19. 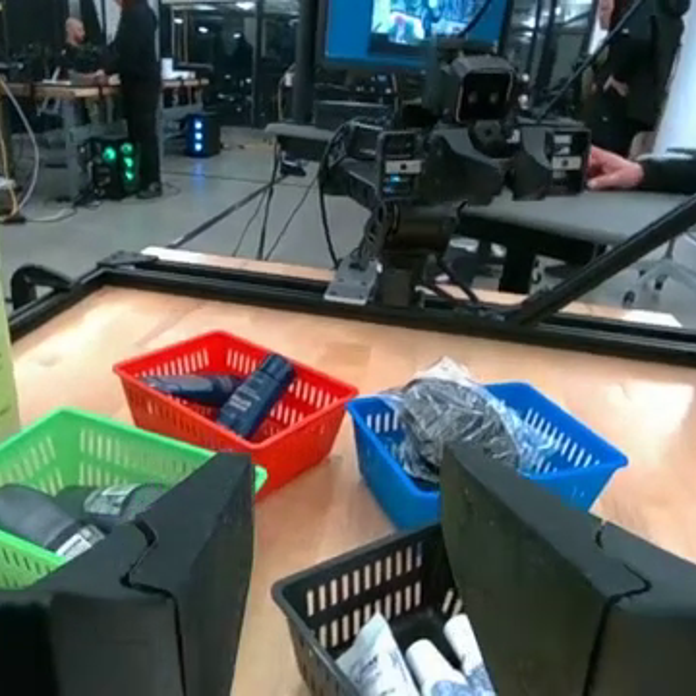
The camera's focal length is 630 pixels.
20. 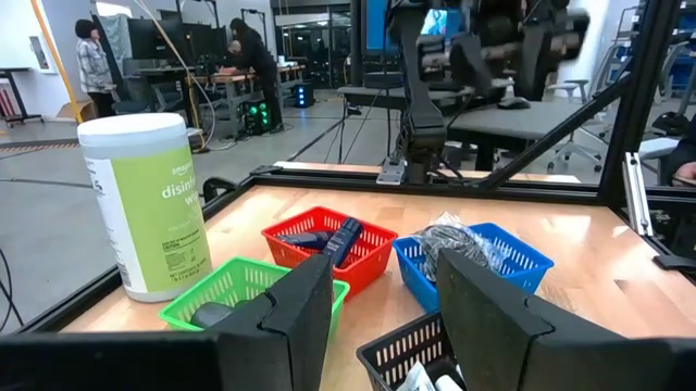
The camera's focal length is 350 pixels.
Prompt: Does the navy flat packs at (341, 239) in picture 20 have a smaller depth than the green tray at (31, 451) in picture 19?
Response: no

